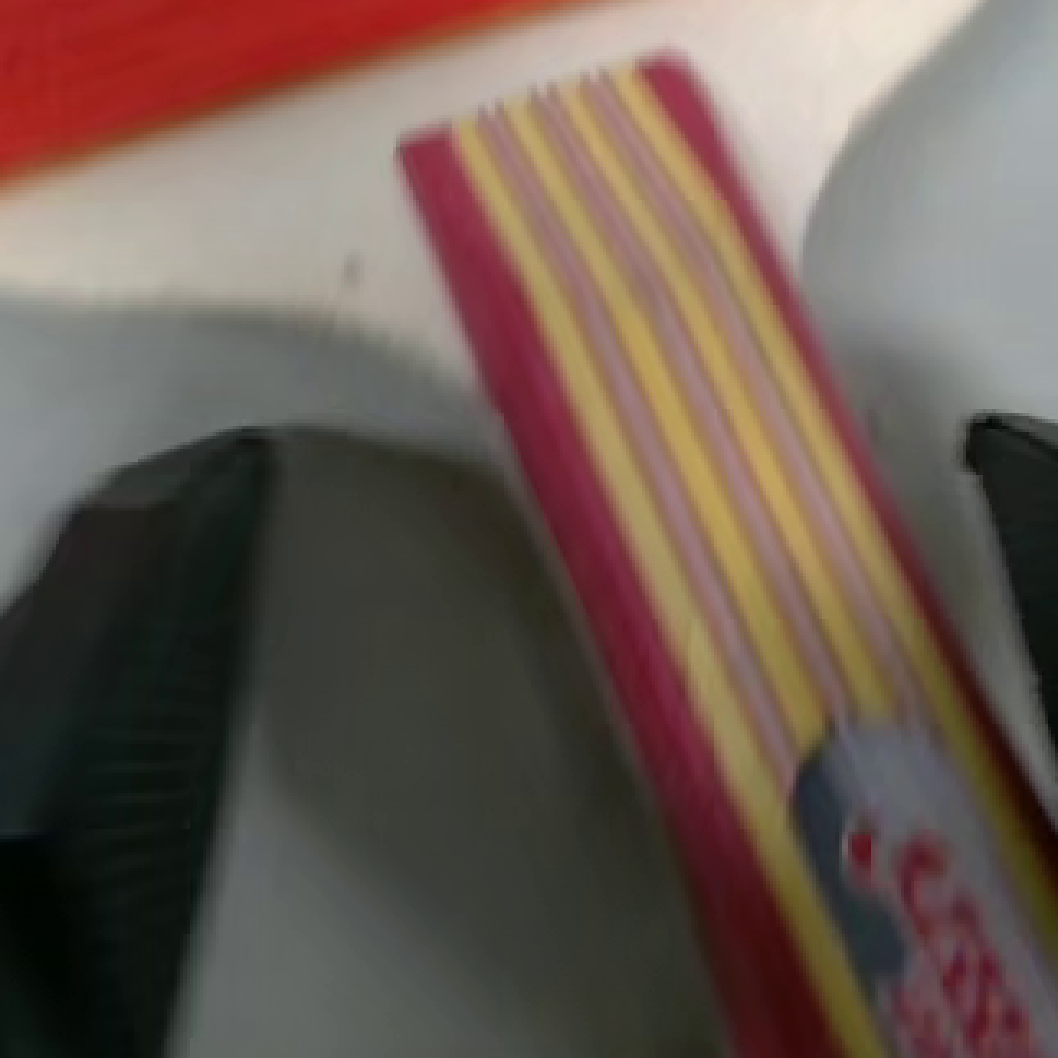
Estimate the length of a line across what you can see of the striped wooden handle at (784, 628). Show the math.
Physical size ≈ 2.3 cm
Edge pixels: (622, 707), (917, 564)
Apparent size = sqrt((917 - 622)^2 + (707 - 564)^2) = 328 px
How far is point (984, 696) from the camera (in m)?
0.09
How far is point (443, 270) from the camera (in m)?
0.10
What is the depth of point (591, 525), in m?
0.09
